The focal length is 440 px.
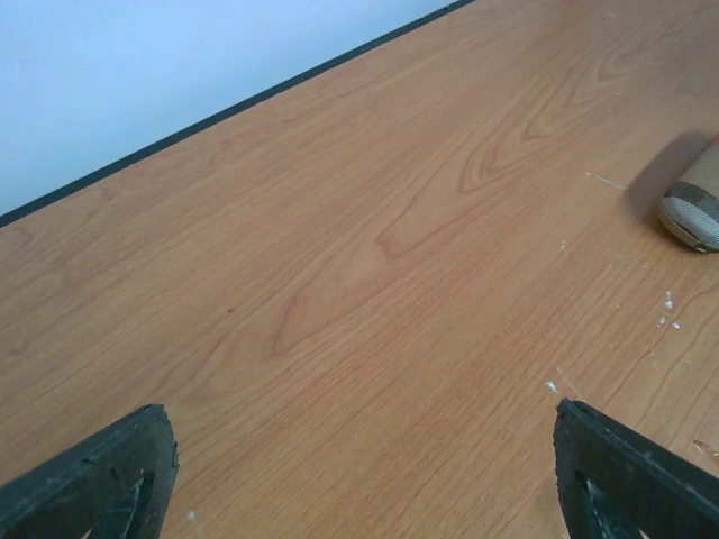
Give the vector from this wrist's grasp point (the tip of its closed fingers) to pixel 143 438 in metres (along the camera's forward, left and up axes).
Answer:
(-0.012, 0.042, 0.003)

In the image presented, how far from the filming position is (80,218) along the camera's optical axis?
0.325 meters

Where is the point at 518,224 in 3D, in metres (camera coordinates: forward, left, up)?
(0.341, -0.126, 0.036)

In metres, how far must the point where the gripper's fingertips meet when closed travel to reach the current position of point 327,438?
0.162

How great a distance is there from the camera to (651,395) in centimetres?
26.7

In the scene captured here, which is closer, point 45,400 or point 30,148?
point 45,400

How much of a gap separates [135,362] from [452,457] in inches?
7.65

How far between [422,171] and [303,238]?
0.398 ft

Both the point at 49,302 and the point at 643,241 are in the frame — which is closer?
the point at 49,302

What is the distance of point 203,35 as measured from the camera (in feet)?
1.262

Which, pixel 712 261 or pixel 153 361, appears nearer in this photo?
pixel 153 361

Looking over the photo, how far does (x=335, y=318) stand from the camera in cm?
28.8

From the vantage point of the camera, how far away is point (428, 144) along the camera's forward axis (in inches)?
15.31

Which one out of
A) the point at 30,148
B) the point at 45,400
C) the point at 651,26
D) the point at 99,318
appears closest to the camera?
the point at 45,400

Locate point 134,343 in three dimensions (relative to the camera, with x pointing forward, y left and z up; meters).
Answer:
(0.272, 0.138, -0.045)

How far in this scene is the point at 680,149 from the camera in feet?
1.314

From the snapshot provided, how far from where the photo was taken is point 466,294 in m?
0.302

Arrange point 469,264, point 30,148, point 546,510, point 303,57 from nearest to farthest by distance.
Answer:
point 546,510 < point 469,264 < point 30,148 < point 303,57

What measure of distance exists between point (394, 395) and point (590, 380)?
0.404 feet

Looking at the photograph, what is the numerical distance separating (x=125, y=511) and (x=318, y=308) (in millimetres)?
212

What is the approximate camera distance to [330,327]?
285mm

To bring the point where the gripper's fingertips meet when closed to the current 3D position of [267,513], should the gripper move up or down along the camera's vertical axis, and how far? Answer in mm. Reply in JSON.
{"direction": "down", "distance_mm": 89}

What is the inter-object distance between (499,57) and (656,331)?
33.2cm

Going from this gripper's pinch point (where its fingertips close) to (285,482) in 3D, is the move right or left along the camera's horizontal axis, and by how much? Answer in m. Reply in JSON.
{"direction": "left", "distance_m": 0.038}

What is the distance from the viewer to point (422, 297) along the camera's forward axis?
0.300 metres

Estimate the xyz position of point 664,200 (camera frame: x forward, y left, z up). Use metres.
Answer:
(0.330, -0.234, 0.054)

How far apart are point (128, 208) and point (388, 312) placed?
213 mm
